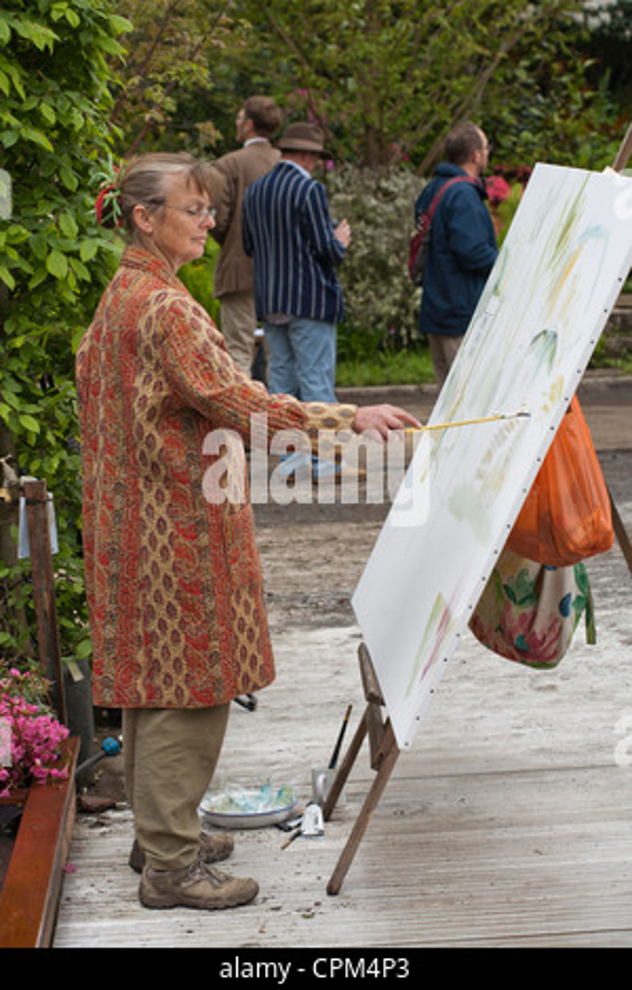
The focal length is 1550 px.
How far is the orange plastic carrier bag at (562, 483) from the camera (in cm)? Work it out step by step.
Opposite edges: (576, 396), (507, 550)
True size ~ 39.1 cm
Size in pixels = sqrt((576 - 507)**2 + (550 - 396)**2) = 169 px
Distance from the camera = focal length * true size / size in pixels = 1550 * 39.1 / 169 = 358.6 cm
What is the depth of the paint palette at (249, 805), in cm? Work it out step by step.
Opposite edges: (199, 809), (297, 805)
True size ~ 26.6 cm
Size in pixels = sqrt((297 - 199)**2 + (809 - 805)**2) = 98 px
Distance from the camera = focal length * true size / size in pixels = 1550 * 26.6 / 98 = 420.7 cm
